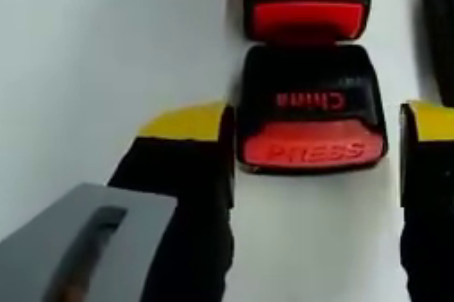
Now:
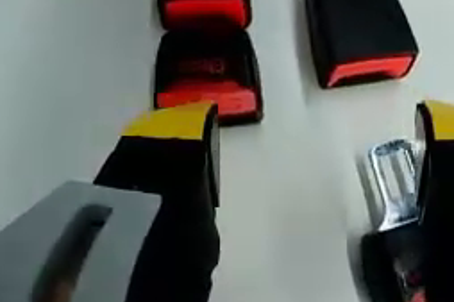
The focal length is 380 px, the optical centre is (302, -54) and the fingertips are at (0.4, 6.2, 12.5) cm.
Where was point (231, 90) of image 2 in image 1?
[352, 132]
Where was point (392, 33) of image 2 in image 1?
out of view
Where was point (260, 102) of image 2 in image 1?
[385, 146]
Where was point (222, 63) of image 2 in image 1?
[340, 97]
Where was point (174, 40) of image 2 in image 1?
[270, 61]
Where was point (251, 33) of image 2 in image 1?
[368, 51]
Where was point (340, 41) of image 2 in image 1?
out of view
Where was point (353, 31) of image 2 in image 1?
out of view
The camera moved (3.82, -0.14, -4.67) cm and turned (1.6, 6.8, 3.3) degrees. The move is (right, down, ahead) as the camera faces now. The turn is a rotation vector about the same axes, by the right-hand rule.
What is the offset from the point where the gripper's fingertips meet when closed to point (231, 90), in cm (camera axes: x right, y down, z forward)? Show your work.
Same point in image 1: (352, 132)
Lens distortion: too large to triangulate
Estimated depth ≈ 15.9 cm
Right of the camera ≈ -3.2 cm
Down from the camera ≈ 6.4 cm
Offset = (right, down, depth) − fingertips = (-3.2, 6.4, 15.9) − (0.4, 6.2, 12.5) = (-3.6, 0.2, 3.4) cm
Between the fingers? no
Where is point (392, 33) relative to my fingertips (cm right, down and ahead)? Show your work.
Same point in image 1: out of view, so can't triangulate
Estimated depth ≈ 18.8 cm
Right of the camera ≈ 4.6 cm
Down from the camera ≈ 4.5 cm
Offset = (right, down, depth) − fingertips = (4.6, 4.5, 18.8) − (0.4, 6.2, 12.5) = (4.2, -1.7, 6.3) cm
Between the fingers? no
